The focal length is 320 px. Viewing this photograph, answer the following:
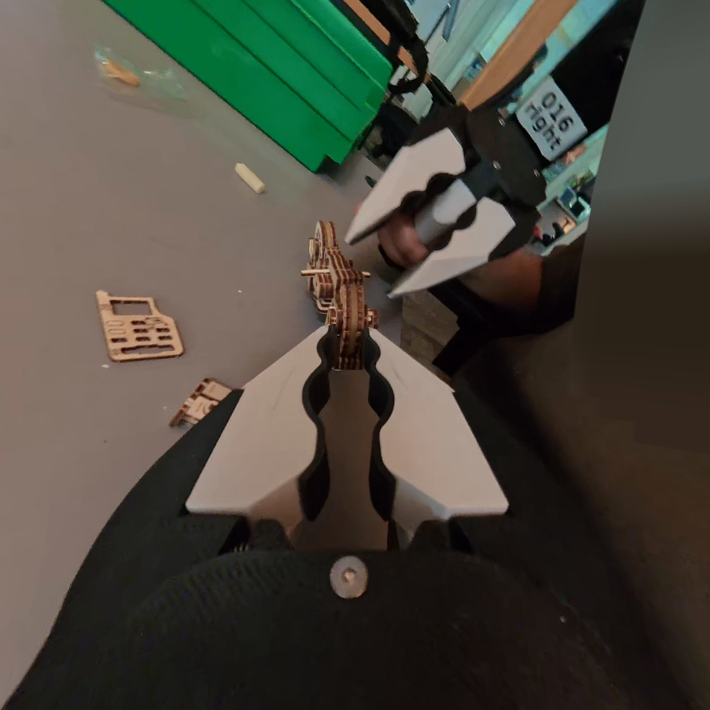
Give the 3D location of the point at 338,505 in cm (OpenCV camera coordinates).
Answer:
(-0.9, 7.7, 16.4)

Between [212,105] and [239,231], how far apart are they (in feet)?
0.567

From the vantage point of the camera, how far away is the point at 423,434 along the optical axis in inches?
3.14

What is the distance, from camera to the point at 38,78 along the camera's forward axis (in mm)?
198

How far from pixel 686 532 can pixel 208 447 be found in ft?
0.599

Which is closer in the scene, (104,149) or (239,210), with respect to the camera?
(104,149)

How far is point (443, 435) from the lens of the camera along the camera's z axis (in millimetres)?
80

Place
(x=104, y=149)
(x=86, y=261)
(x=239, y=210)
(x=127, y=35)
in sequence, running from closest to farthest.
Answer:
(x=86, y=261), (x=104, y=149), (x=239, y=210), (x=127, y=35)

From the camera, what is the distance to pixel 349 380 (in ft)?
0.713

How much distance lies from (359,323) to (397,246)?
0.126 m

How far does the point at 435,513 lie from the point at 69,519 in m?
0.120

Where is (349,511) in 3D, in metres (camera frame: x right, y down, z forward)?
(-0.003, 0.081, 0.166)

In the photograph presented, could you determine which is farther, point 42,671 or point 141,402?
point 141,402

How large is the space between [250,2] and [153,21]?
0.328ft

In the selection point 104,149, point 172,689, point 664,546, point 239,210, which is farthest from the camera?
point 239,210

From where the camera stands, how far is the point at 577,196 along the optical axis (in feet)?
11.728

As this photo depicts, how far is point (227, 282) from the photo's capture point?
0.200 metres

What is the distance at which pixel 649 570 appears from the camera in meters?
0.128

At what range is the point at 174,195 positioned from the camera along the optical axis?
213mm

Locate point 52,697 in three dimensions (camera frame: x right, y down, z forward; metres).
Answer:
(-0.039, 0.044, 0.041)

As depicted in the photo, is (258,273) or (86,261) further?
(258,273)

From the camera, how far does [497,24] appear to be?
13.050ft

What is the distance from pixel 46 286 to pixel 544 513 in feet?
0.644
